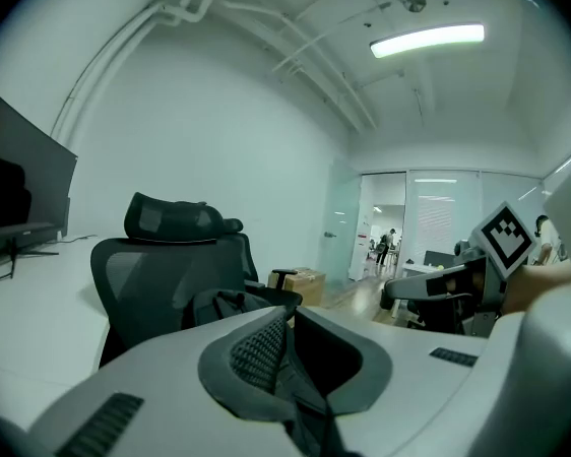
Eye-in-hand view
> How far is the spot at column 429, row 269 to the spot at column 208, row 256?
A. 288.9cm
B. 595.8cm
A
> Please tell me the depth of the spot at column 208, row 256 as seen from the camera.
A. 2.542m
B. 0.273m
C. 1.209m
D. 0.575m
D
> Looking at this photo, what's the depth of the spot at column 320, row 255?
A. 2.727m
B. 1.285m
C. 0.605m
A
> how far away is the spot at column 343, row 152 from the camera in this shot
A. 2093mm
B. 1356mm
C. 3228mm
C
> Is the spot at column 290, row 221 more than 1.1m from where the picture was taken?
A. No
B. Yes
B
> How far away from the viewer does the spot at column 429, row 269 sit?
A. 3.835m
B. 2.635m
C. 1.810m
C
